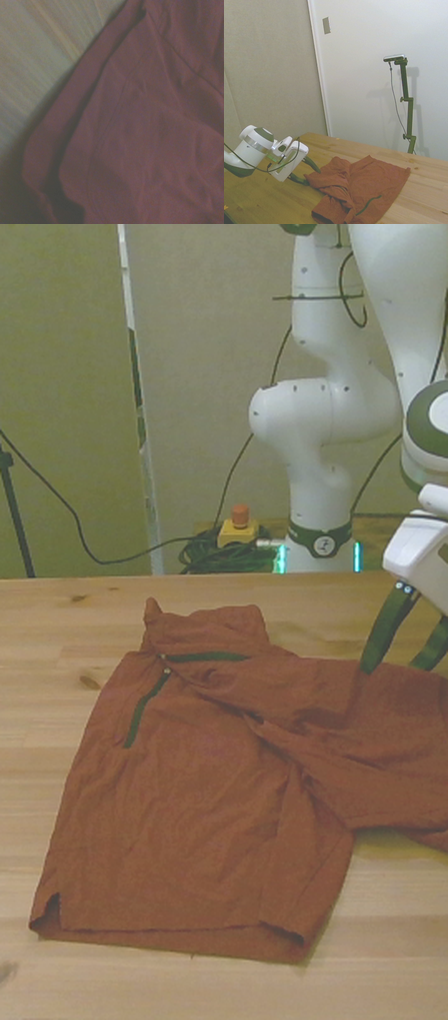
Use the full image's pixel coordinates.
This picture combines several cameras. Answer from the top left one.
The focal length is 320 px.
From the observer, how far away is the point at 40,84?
14.2cm

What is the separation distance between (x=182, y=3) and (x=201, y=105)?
7.1 centimetres

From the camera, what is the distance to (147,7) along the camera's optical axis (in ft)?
0.665

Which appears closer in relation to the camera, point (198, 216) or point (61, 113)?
point (61, 113)

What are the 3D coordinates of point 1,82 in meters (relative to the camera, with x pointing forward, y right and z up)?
(0.128, -0.044, 0.012)

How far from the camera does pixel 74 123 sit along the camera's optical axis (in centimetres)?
15.3

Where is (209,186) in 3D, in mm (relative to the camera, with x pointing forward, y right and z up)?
(238, 69, -53)

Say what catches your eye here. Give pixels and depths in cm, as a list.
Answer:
- shorts (165,140): 20.9 cm

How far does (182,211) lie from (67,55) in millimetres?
128

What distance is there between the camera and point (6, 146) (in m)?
0.127

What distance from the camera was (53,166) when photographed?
0.466 feet

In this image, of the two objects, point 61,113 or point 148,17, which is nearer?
point 61,113

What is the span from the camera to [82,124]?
156mm

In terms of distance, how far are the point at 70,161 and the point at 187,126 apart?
10.3 centimetres

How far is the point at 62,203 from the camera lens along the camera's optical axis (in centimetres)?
14.4

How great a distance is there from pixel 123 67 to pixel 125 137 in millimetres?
40

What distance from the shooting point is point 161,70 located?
0.210 metres

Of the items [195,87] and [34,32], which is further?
[195,87]
